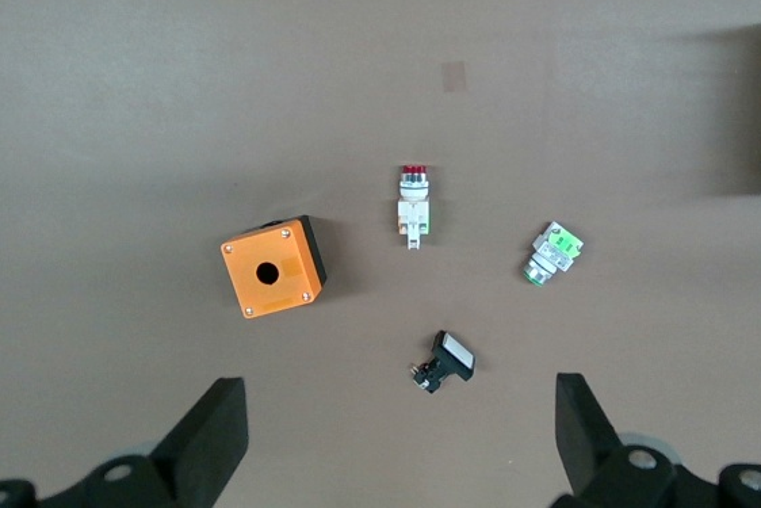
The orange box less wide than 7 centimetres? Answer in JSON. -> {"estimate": false}
